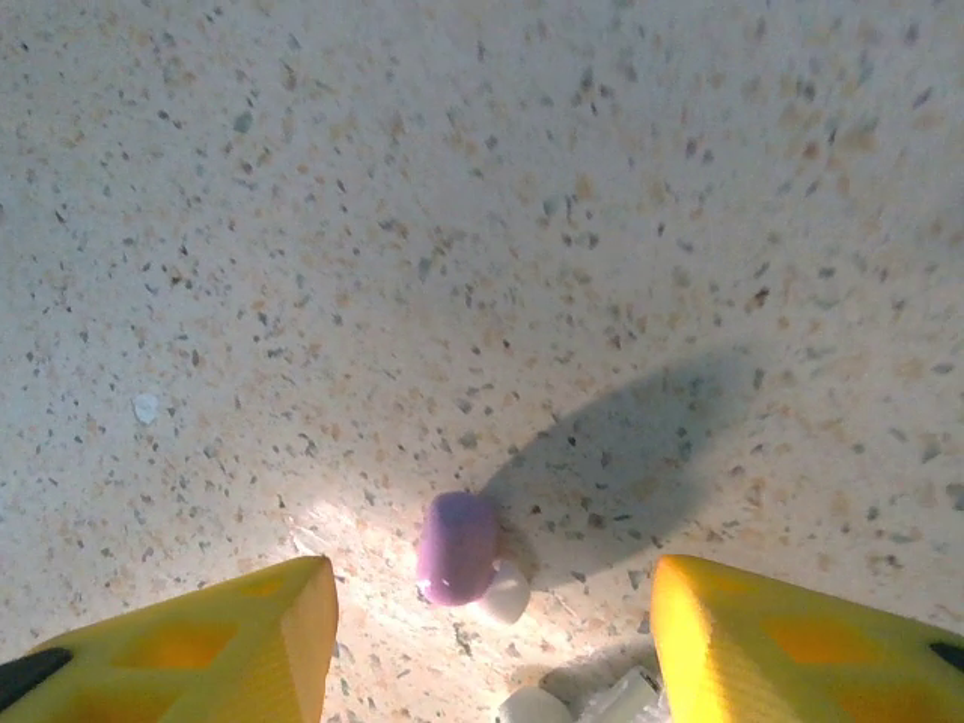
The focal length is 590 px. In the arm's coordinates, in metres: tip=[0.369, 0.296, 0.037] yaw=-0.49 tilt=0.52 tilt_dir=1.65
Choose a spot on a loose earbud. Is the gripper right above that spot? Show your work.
Loose earbud: at (458, 546)
Where the gripper would land: (528, 539)
Gap right in the image: about -0.009 m
Gap up in the image: about 0.003 m
Image right, in the arm's axes = (cos(yaw), sin(yaw)) = (cos(-0.49), sin(-0.49)) = (0.882, -0.471)
Image up, in the arm's axes = (-sin(yaw), cos(yaw)) = (0.471, 0.882)
Move = gap right * image right + gap up * image up = -0.009 * (0.882, -0.471) + 0.003 * (0.471, 0.882) = (-0.007, 0.007) m
New position = tip + move = (0.369, 0.296) + (-0.007, 0.007) = (0.362, 0.303) m
Length of the move = sqrt((-0.007)^2 + 0.007^2) = 0.010 m
Lined up (within 0.02 m)? 0.010 < 0.02, so yes
